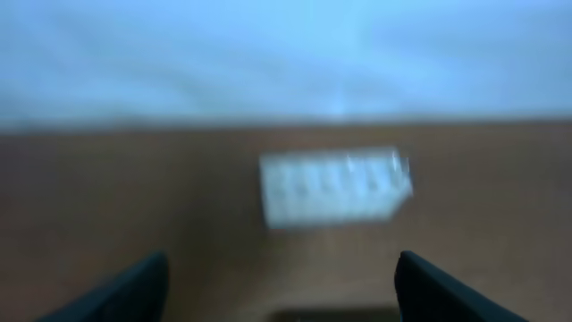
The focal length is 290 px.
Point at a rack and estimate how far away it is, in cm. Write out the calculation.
Pixel: (335, 186)
Edge pixels: (262, 192), (411, 181)
Size in the image = √((411 − 262)² + (192 − 181)²) = 149 px
Real size ≈ 19.8 cm
Depth = focal length × real size / size in the image = 290 × 19.8 / 149 = 38.5 cm
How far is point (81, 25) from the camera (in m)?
0.354
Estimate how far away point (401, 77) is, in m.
0.441
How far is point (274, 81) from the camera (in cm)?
43.8
